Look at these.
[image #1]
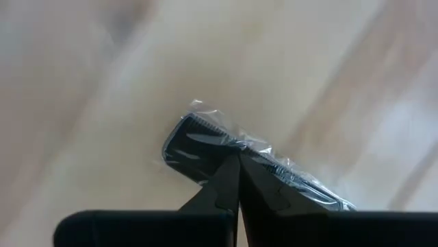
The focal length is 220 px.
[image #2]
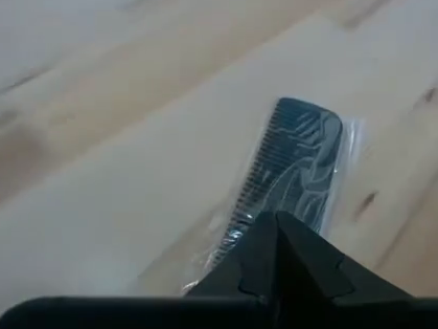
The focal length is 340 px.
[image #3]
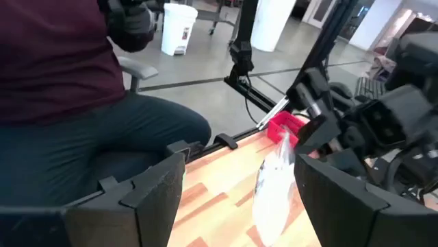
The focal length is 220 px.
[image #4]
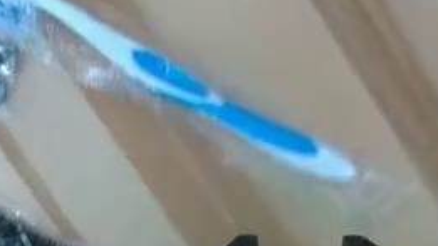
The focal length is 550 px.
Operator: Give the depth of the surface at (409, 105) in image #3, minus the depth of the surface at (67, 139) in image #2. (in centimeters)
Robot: 8.6
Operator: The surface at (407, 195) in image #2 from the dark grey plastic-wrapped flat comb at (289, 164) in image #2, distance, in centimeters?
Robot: 4.6
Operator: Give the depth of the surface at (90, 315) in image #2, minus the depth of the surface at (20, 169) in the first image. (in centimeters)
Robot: -5.0
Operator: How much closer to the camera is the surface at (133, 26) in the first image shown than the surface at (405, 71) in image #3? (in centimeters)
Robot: 16.2
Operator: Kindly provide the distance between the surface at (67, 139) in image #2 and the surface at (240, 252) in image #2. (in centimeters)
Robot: 7.1
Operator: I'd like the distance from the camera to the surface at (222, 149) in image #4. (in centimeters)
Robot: 20.3
